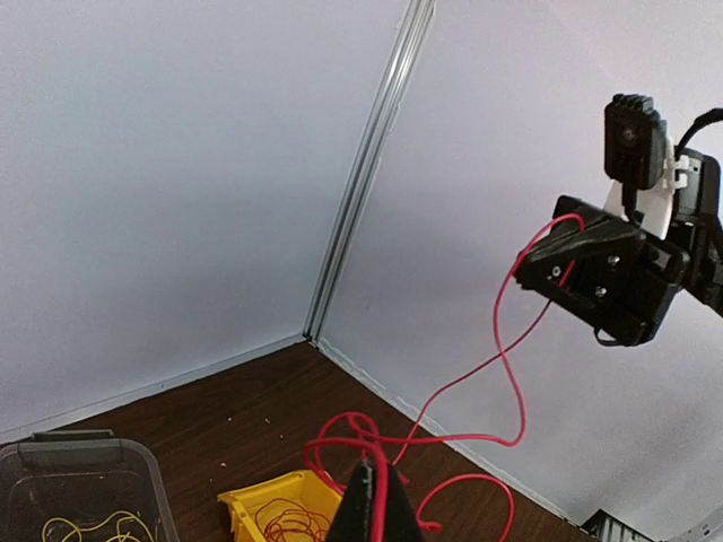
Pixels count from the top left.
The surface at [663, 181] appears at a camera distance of 18.0cm.
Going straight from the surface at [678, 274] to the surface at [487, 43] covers 54.3cm.
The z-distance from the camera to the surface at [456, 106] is 59.2cm.
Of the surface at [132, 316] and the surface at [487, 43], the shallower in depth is the surface at [132, 316].
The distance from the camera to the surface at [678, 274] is 17.3cm.
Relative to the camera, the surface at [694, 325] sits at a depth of 42.8cm.
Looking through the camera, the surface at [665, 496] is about 46.0cm away.
